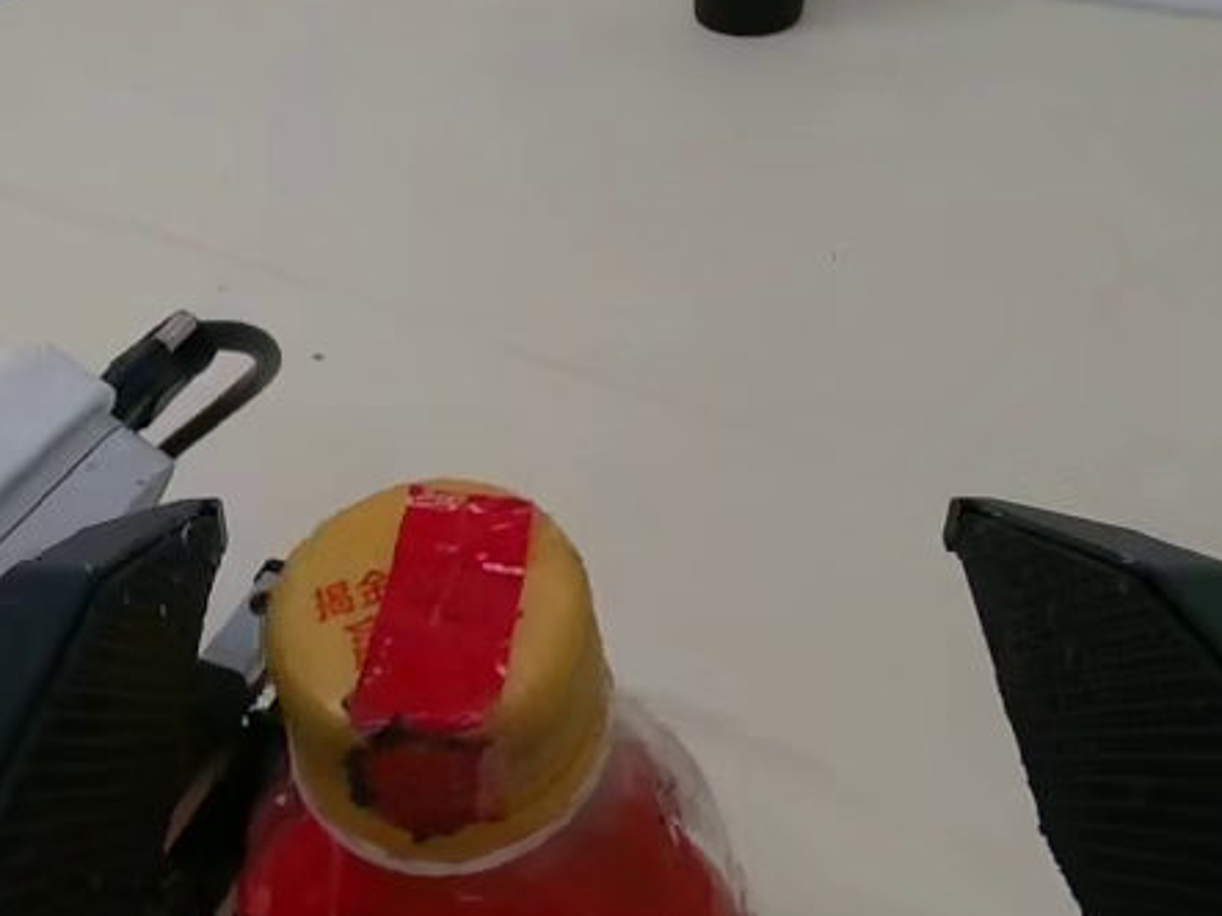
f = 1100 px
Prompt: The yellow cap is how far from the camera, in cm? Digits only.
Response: 9.2

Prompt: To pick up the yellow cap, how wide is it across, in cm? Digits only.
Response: 2.8

